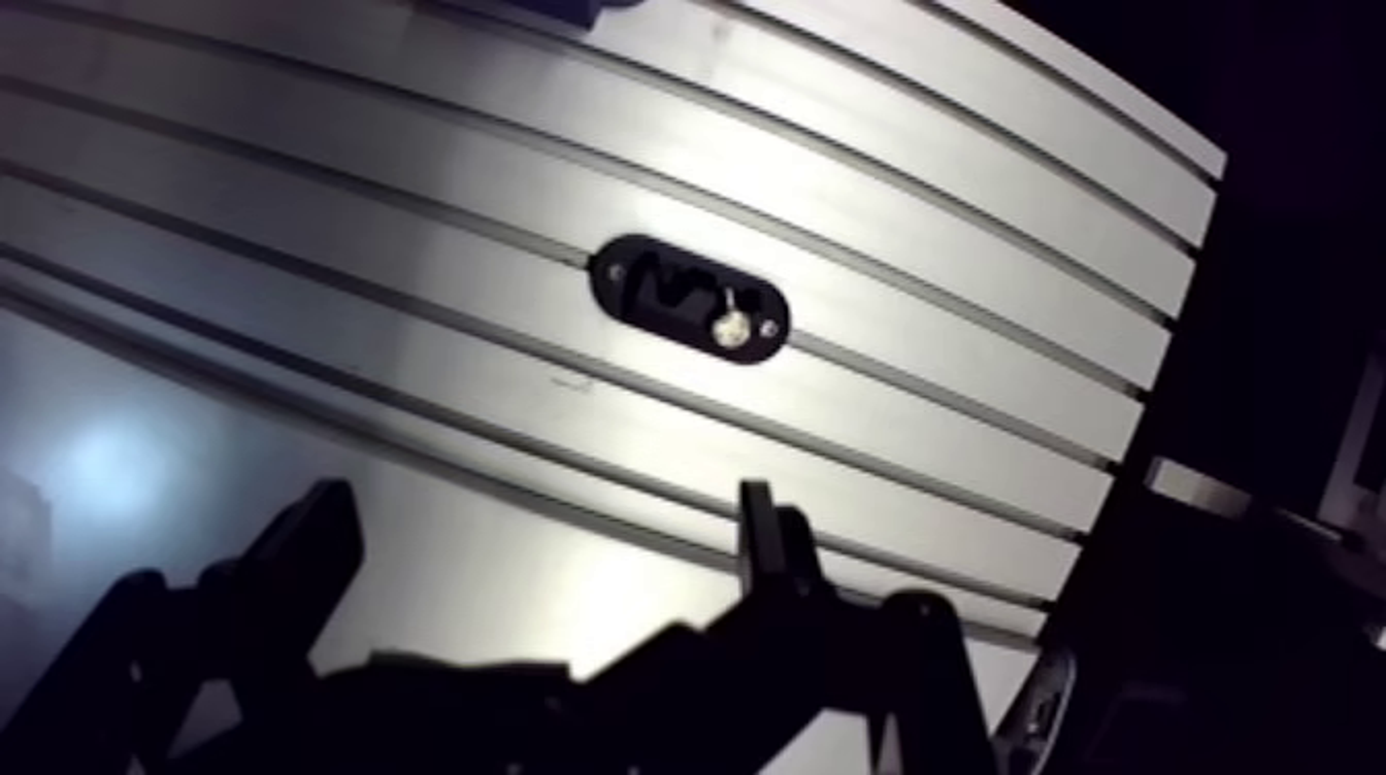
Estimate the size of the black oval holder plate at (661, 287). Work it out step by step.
Real size ≈ 10.5 cm
Opposite edges: (588, 262), (786, 334)
Size in pixels = √((786 - 588)² + (334 - 262)²) = 211 px
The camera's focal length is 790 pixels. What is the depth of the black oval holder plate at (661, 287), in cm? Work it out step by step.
Distance from the camera = focal length · real size / size in pixels = 790 · 10.5 / 211 = 39.3 cm
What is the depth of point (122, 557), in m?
0.388
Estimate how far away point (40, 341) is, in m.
0.351
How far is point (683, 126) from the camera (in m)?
0.379
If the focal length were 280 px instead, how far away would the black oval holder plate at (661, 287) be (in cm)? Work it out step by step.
Distance from the camera = focal length · real size / size in pixels = 280 · 10.5 / 211 = 13.9 cm
